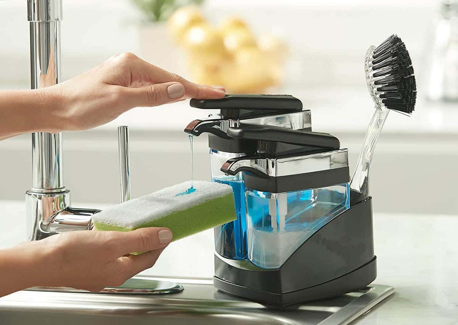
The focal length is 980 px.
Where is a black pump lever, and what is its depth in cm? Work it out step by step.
Location: (284, 136)
Opposite edges: (228, 130), (339, 142)
Size in pixels = sqrt((339 - 228)^2 + (142 - 130)^2) = 112 px
True size: about 9.8 cm
Depth = focal length * true size / size in pixels = 980 * 9.8 / 112 = 85.8 cm
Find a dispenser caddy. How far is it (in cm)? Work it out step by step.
Location: (285, 203)
Opposite edges: (239, 94), (322, 296)
Size in pixels = sqrt((322 - 239)^2 + (296 - 94)^2) = 218 px
True size: about 19.4 cm
Depth = focal length * true size / size in pixels = 980 * 19.4 / 218 = 87.2 cm
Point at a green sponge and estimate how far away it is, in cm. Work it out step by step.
Location: (173, 210)
Opposite edges: (92, 221), (234, 203)
Size in pixels = sqrt((234 - 92)^2 + (221 - 203)^2) = 143 px
True size: about 12.7 cm
Depth = focal length * true size / size in pixels = 980 * 12.7 / 143 = 87.0 cm
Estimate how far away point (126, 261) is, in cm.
85.8
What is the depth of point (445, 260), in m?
1.018
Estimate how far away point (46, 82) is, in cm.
99.4
